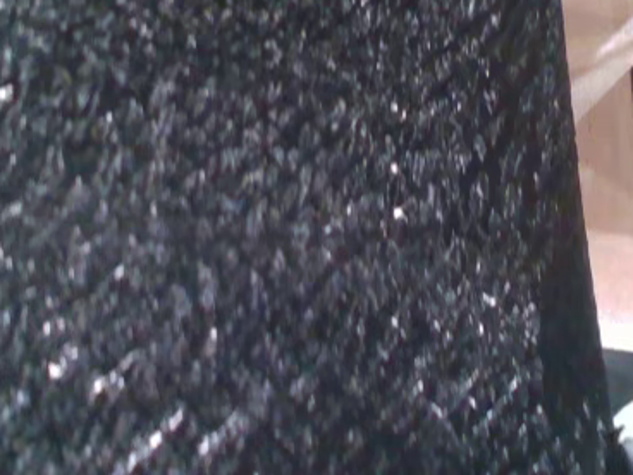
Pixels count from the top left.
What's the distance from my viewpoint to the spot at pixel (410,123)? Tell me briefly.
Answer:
11.5 inches.
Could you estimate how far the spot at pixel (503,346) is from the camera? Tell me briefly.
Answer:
Close to 10.7 inches.
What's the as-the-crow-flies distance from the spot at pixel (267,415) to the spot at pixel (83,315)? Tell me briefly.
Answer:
Around 1.9 inches.
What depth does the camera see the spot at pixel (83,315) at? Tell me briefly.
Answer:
It's roughly 9.4 inches from the lens.
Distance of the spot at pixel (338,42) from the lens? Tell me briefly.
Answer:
11.6 inches from the camera.
